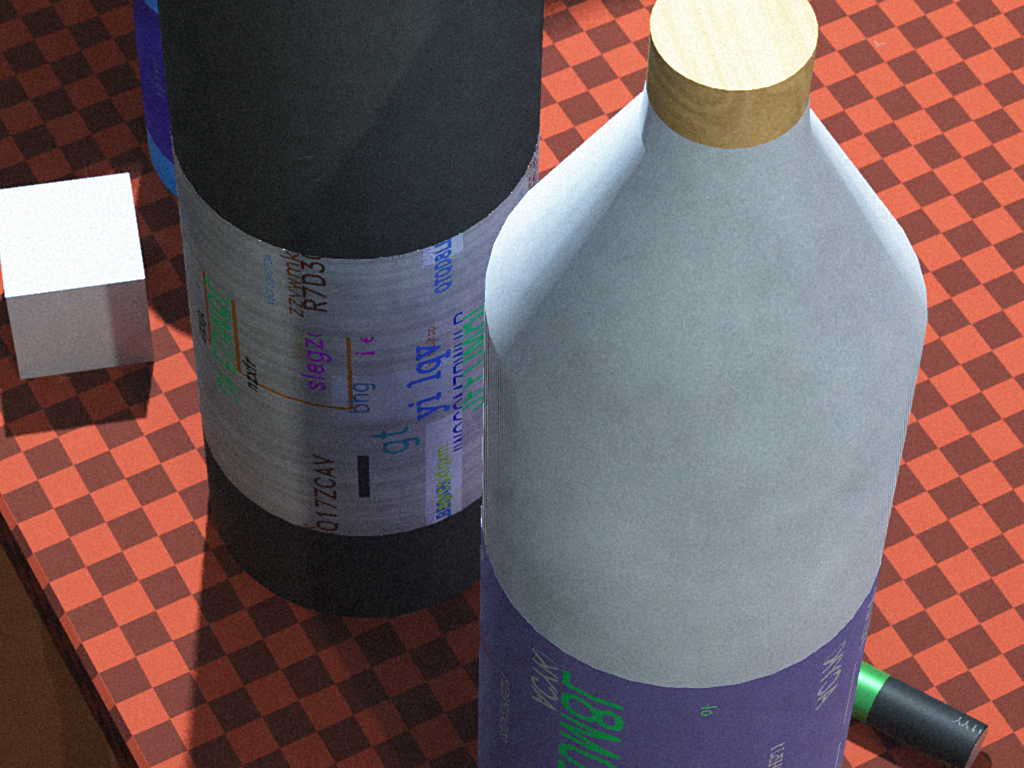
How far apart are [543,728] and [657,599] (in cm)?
7.4

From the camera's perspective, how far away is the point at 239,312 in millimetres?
778

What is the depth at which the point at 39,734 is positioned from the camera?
1.50 meters

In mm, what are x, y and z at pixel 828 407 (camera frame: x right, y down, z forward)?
(60, 4, 616)

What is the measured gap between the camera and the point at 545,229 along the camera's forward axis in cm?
62.4

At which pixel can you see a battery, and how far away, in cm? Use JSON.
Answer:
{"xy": [917, 718], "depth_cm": 83.9}

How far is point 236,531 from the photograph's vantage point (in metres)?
0.87

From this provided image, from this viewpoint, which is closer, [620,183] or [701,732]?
[620,183]

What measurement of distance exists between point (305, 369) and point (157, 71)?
6.49 inches

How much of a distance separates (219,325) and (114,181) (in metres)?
0.13

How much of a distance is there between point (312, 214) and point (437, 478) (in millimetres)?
114

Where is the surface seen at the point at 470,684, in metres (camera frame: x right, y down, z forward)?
(-0.011, 0.080, 0.859)

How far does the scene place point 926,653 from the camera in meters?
0.87

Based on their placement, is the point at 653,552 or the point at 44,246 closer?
the point at 653,552

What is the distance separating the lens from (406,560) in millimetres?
850

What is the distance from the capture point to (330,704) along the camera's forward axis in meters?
0.85

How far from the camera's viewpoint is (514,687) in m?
0.71

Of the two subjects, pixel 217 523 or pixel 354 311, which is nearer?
pixel 354 311
